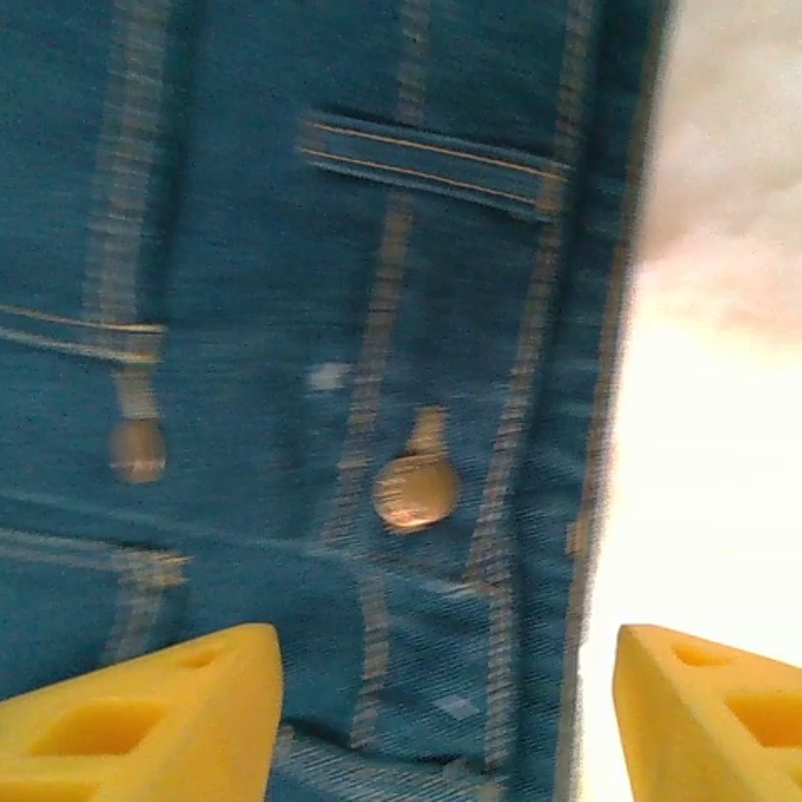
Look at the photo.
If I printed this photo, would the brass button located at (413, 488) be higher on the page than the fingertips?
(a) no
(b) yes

b

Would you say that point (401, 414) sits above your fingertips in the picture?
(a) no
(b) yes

b

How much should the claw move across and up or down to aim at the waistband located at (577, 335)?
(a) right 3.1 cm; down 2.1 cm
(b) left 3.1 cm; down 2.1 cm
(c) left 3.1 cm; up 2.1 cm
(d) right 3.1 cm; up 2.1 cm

d

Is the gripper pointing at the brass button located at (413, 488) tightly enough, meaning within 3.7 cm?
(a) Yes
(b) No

a

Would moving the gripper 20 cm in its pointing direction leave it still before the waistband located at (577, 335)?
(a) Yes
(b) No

b

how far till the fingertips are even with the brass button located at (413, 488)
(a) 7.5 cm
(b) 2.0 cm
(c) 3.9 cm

a

